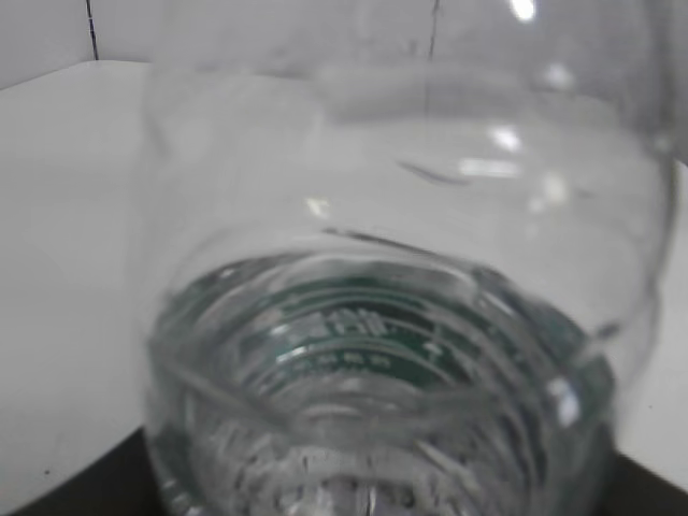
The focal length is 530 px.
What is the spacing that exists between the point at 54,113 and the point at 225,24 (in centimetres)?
23.0

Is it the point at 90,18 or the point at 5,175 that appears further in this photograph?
the point at 90,18

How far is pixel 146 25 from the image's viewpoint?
604mm

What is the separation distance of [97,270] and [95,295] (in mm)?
22

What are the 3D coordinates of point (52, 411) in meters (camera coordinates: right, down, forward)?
(-0.099, 0.058, 0.181)

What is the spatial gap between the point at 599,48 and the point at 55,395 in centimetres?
60.5

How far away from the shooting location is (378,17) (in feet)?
1.948

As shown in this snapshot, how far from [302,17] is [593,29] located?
1.046 feet

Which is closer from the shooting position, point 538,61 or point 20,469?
point 20,469

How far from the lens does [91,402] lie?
188mm

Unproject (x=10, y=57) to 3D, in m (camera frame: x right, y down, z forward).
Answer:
(-0.313, -0.171, 0.499)

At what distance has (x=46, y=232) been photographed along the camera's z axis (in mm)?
290

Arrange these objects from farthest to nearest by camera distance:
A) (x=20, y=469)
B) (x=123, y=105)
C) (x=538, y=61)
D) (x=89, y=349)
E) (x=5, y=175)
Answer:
(x=538, y=61)
(x=123, y=105)
(x=5, y=175)
(x=89, y=349)
(x=20, y=469)

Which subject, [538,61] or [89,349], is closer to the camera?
[89,349]

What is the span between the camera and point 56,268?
0.858ft

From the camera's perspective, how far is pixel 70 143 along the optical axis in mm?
404

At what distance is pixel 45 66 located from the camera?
1.808ft

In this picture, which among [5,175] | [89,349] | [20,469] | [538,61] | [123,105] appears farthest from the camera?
[538,61]

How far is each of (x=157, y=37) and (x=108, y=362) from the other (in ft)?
1.658

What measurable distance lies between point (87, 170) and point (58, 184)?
27 mm

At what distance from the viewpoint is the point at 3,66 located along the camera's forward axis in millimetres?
493

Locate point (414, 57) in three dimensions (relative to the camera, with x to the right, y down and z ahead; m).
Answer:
(0.080, -0.208, 0.605)

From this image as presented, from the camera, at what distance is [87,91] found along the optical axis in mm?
517
